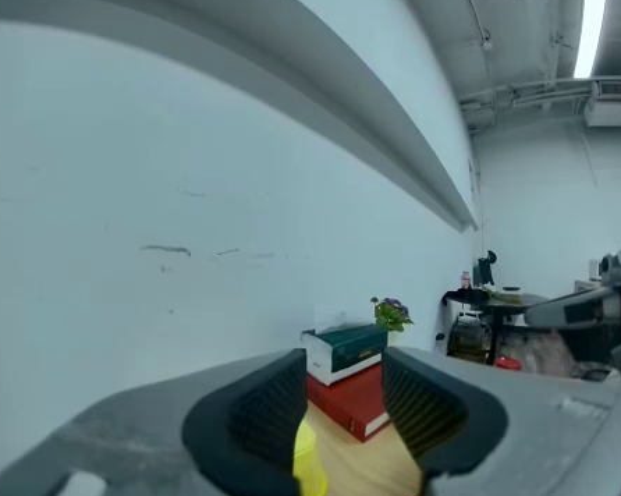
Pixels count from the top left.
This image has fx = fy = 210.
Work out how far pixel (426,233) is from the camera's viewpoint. Close to 1130 mm.
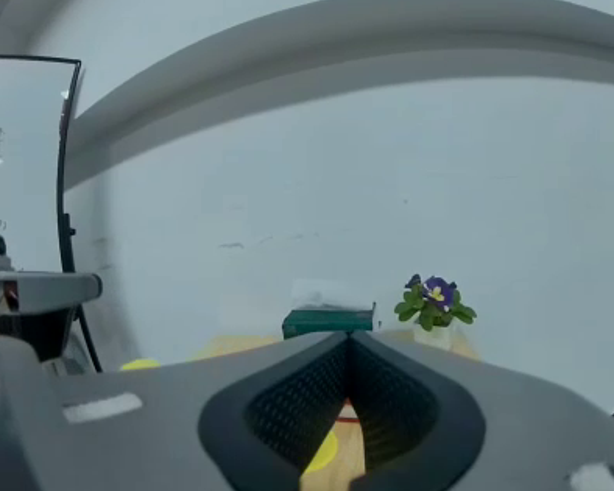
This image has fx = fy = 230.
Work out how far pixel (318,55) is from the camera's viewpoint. Close to 512 mm.
